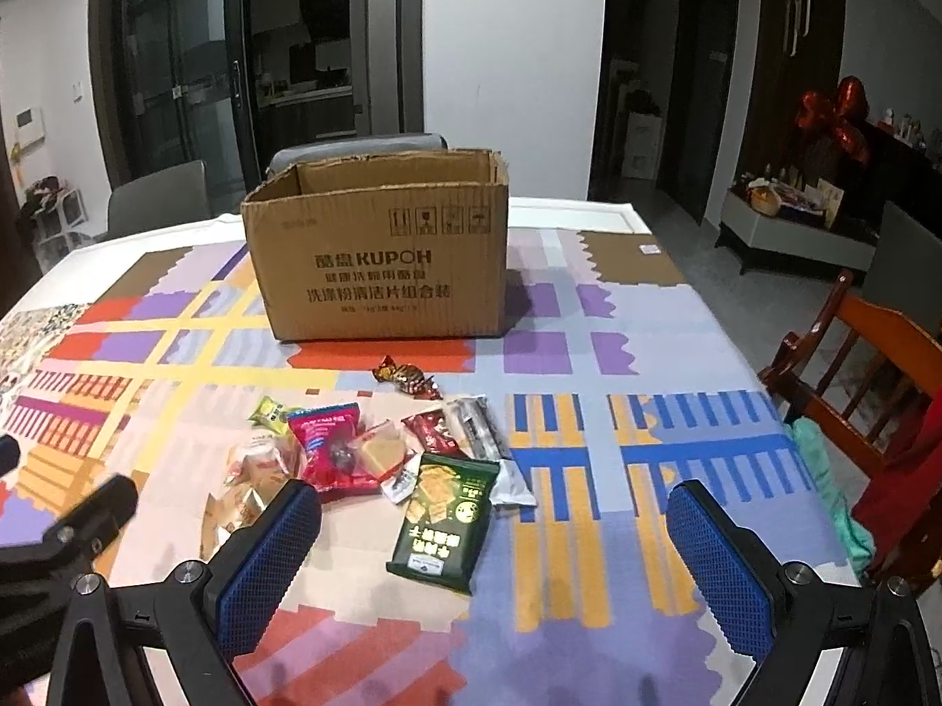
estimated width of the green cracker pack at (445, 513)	0.053 metres.
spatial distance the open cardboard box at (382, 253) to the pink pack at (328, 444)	0.164 metres.
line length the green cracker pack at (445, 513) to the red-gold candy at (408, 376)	0.134 metres.
